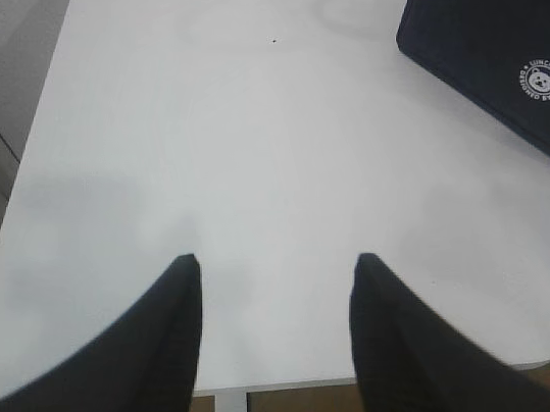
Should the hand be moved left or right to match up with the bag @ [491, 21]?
right

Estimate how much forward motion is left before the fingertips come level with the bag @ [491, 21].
~0.275 m

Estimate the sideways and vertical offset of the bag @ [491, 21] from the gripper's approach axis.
right by 0.158 m, up by 0.034 m

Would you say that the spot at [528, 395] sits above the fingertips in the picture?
no

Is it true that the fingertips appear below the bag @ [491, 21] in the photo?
yes

